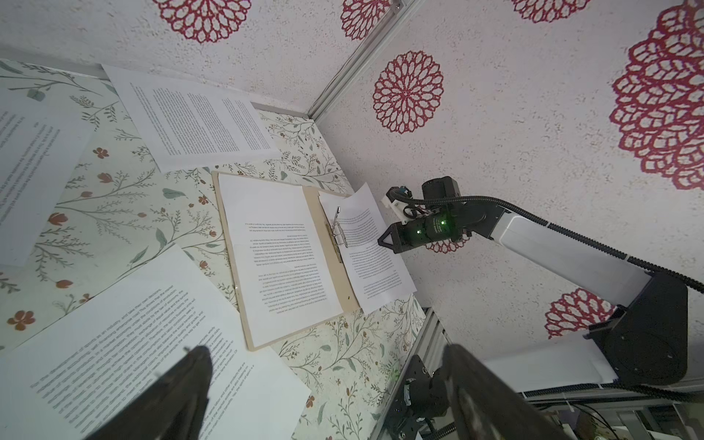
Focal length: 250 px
Question: how far point 475,150 from point 598,263
(A) 0.38 m
(B) 0.18 m
Answer: A

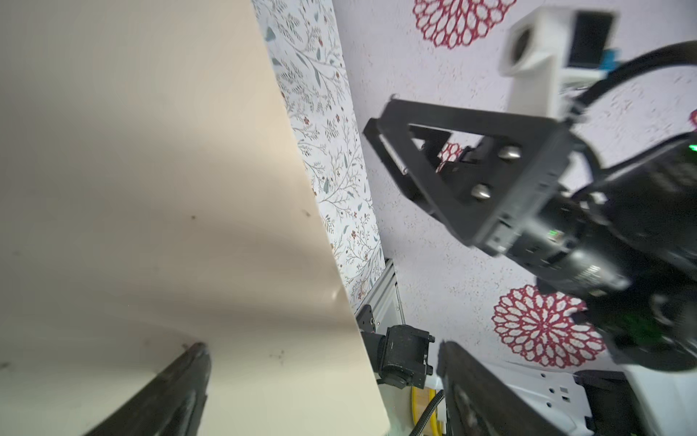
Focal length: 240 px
Question: how far point 371,194 from point 495,334
(A) 1.25 m
(B) 0.48 m
(C) 0.78 m
Answer: B

